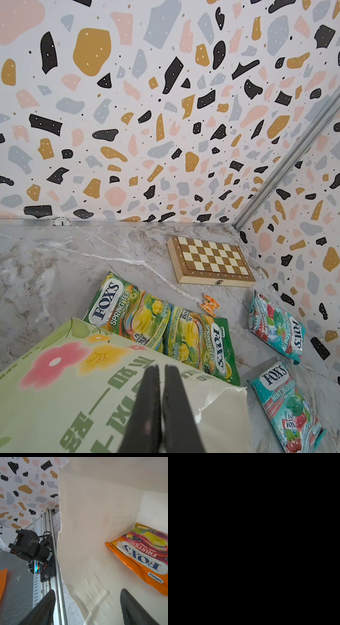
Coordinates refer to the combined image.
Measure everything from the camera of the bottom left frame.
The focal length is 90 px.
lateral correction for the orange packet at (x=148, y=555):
right
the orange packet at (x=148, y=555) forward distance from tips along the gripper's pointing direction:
10.7 centimetres
